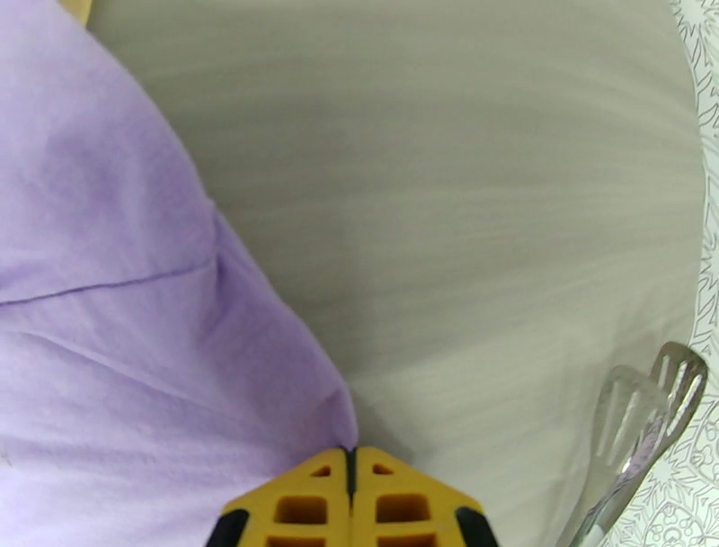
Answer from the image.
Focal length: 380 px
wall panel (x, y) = Can't see any wall panel
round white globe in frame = NO
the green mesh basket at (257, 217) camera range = Green mesh basket not found
sensor-to-metal slotted utensil at (652, 405) distance = 4.5 inches
